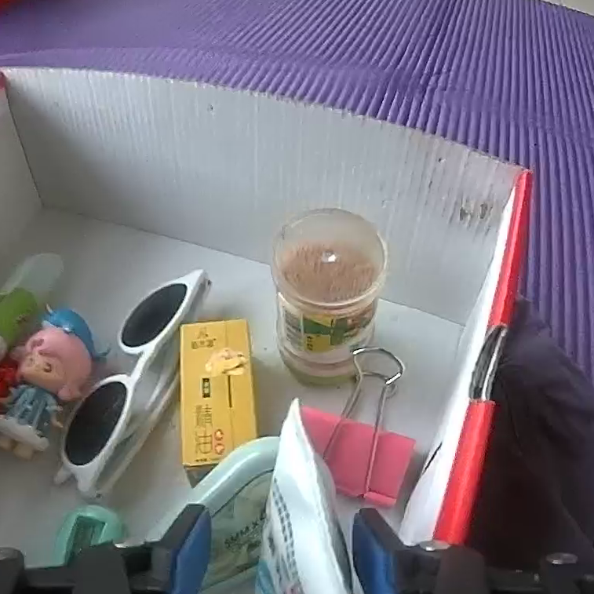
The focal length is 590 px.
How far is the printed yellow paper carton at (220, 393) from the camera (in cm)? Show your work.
Actual size ≈ 3.3 cm
Edge pixels: (178, 396), (255, 392)
Apparent size = sqrt((255 - 178)^2 + (396 - 392)^2) = 77 px
Depth = focal length * actual size / apparent size = 590 * 3.3 / 77 = 25.3 cm
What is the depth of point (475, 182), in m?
0.23
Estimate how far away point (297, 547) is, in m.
0.13
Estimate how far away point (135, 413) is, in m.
0.26
